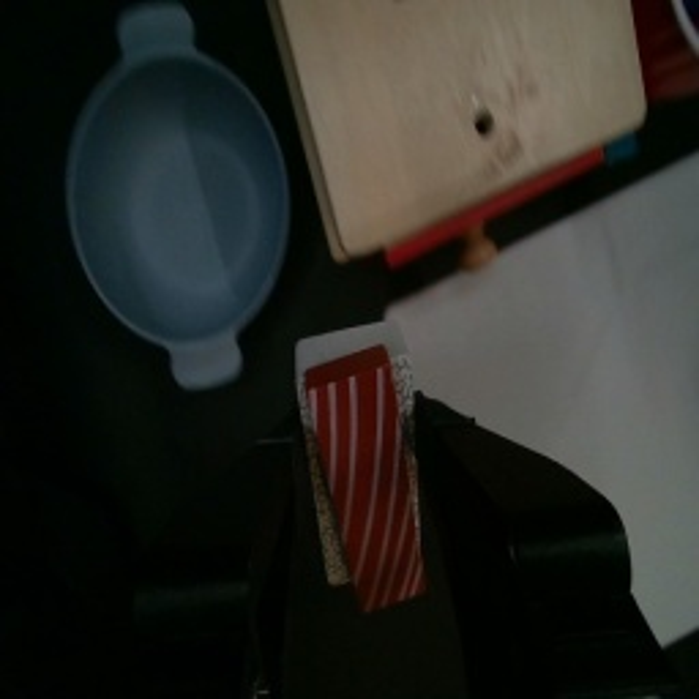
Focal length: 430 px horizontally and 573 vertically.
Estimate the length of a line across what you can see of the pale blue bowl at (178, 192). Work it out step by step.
Actual size ≈ 11.3 cm
Edges: (66, 196), (288, 196)
Apparent size = 288 - 66 = 222 px
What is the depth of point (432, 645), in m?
0.329
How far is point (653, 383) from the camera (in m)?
0.323
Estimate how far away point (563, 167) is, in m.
0.201
